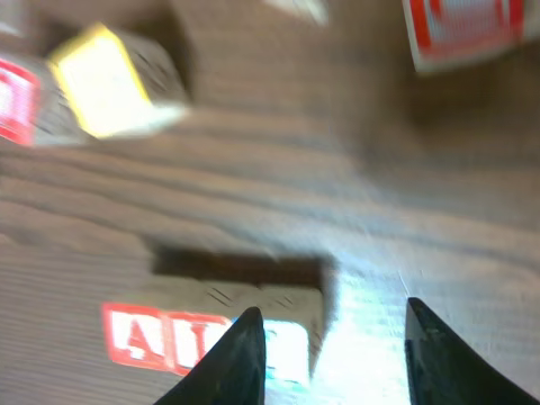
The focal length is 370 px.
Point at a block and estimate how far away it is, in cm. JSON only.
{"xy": [111, 66], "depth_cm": 13.1}
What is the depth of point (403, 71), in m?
0.14
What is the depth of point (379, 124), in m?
0.15
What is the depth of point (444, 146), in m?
0.14
